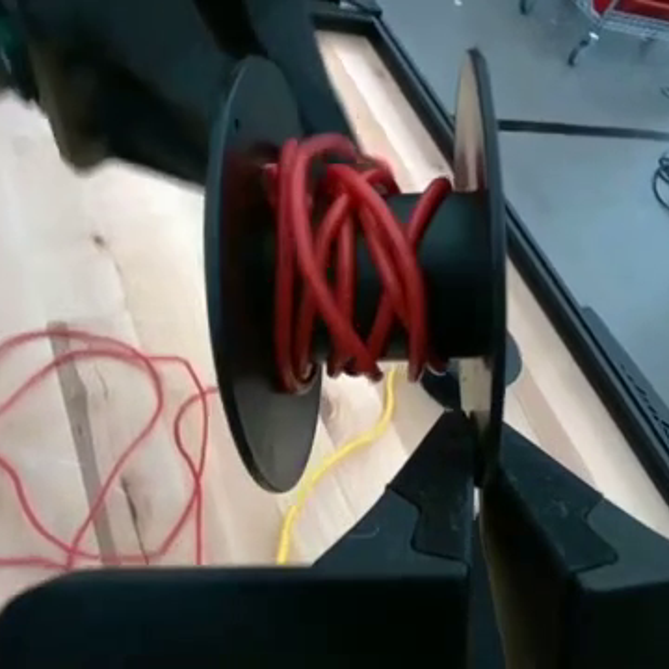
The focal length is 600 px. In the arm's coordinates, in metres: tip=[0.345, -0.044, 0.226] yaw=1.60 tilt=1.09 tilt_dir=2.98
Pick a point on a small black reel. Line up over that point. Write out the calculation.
Small black reel: pixel (463, 248)
Where the gripper would land: below the image
Error right in the image ≈ -0.013 m
Error up in the image ≈ 0.017 m
Image right, in the arm's axes = (cos(yaw), sin(yaw)) = (cos(1.60), sin(1.60)) = (-0.029, 1.000)
Image up, in the arm's axes = (-sin(yaw), cos(yaw)) = (-1.000, -0.029)
Move = error right × image right + error up × image up = -0.013 × (-0.029, 1.000) + 0.017 × (-1.000, -0.029) = (-0.017, -0.013) m
New position = tip + move = (0.345, -0.044) + (-0.017, -0.013) = (0.328, -0.057) m
Length of the move = √((-0.017)² + (-0.013)²) = 0.021 m
Already lined up (within 0.02 m)? 0.021 ≥ 0.02, so no
